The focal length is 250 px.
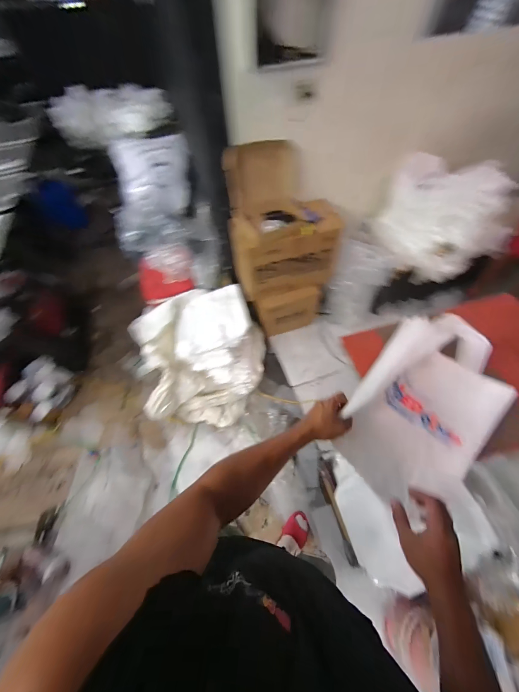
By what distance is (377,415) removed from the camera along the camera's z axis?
60.7cm

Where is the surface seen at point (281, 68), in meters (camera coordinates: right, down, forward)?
(0.082, -1.035, 0.948)

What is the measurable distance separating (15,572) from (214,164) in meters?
2.083

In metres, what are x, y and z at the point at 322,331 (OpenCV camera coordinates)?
(0.437, -0.099, 1.773)

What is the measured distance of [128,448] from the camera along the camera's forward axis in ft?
4.732

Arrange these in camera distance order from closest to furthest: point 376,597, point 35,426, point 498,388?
point 498,388, point 376,597, point 35,426

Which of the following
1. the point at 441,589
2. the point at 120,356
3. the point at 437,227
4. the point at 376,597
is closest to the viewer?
the point at 441,589

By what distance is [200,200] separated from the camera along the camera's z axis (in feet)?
6.840

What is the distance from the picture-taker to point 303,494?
1284mm

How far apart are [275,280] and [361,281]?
56.8 cm

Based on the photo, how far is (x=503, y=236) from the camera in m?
1.319

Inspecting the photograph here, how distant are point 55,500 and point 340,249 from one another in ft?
6.965

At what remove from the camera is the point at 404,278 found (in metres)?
1.564

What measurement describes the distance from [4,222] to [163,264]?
0.856 metres

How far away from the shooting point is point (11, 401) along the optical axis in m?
1.480

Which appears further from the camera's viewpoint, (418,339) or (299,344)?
(299,344)

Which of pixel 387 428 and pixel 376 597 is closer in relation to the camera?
pixel 387 428

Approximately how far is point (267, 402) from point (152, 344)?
0.853 m

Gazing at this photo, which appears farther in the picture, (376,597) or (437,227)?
(437,227)

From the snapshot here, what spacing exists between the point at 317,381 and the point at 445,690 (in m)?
1.319

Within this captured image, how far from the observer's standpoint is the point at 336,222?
4.265 ft

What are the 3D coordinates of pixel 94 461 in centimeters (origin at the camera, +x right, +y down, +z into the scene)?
(-95.2, 66.9, 147.3)

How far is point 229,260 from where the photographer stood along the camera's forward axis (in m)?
1.702
